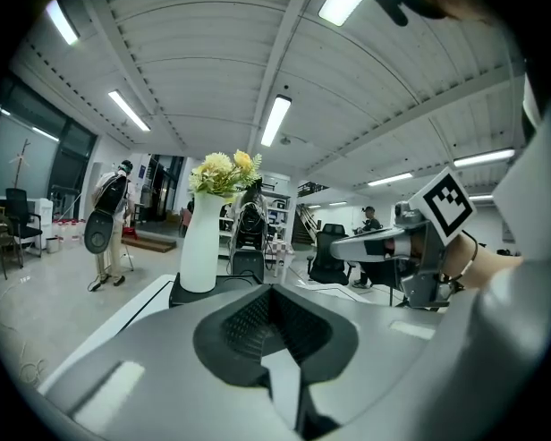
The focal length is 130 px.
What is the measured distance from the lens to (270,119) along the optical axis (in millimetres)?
1693

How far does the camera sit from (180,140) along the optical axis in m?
2.841

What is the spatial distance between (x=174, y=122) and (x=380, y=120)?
13.104ft

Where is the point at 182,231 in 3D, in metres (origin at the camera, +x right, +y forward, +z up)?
(-3.207, 4.071, -0.368)

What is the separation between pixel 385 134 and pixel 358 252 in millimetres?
2740

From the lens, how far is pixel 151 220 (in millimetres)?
4126

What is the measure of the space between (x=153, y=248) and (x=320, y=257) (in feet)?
11.385

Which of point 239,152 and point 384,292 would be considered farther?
point 384,292

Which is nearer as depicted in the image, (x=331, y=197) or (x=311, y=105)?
(x=311, y=105)

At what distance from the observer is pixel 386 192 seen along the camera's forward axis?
4.310 meters

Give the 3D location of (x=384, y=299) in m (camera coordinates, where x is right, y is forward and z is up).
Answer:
(2.066, 1.933, -1.493)

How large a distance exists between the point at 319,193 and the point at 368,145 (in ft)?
9.800

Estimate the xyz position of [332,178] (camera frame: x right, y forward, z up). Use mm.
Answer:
(1957, 4337, 1452)

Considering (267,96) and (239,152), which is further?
(267,96)

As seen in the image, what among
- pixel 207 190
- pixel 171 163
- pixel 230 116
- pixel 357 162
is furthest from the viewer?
pixel 171 163

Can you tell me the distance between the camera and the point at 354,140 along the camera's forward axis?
2.284m

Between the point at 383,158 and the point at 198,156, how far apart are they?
488.0cm

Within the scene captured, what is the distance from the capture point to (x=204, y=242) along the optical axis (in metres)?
0.285

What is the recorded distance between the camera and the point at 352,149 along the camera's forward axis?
237.6 centimetres

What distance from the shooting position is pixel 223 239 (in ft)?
13.076

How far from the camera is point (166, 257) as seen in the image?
2339 millimetres

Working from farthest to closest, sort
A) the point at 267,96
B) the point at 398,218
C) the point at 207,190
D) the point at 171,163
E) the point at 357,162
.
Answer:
the point at 171,163 > the point at 357,162 > the point at 267,96 > the point at 207,190 > the point at 398,218

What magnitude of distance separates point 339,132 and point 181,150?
4041mm
